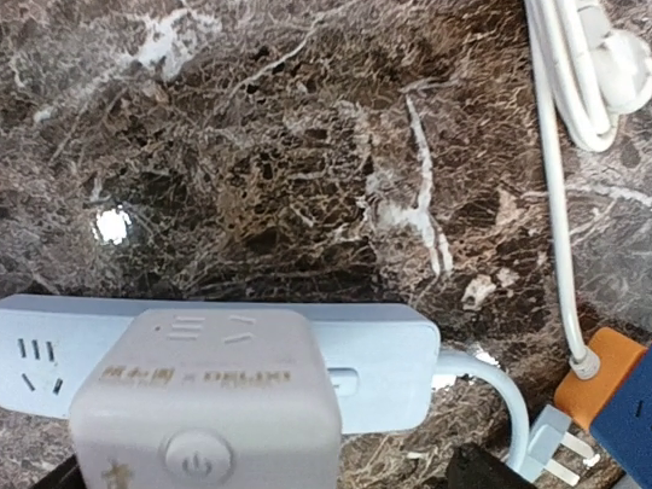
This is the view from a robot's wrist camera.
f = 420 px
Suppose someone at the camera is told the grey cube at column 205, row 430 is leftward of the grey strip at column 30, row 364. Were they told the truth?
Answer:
no
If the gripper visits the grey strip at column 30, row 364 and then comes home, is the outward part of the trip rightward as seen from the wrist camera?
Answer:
no
